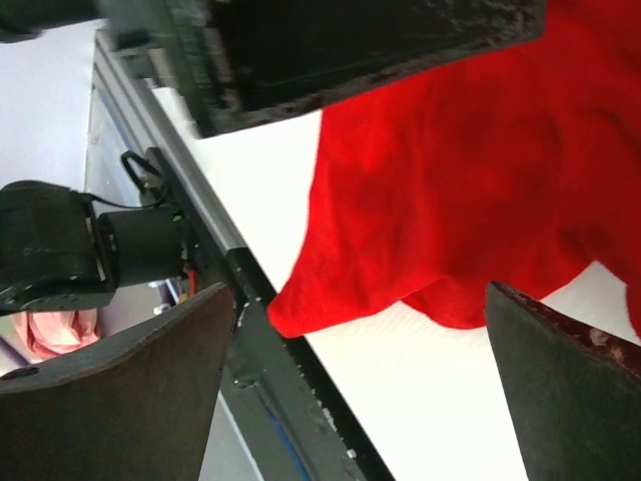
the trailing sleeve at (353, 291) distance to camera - 22.8 cm
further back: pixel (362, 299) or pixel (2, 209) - Pixel (2, 209)
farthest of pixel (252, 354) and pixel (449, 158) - Pixel (252, 354)
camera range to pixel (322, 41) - 9.3 cm
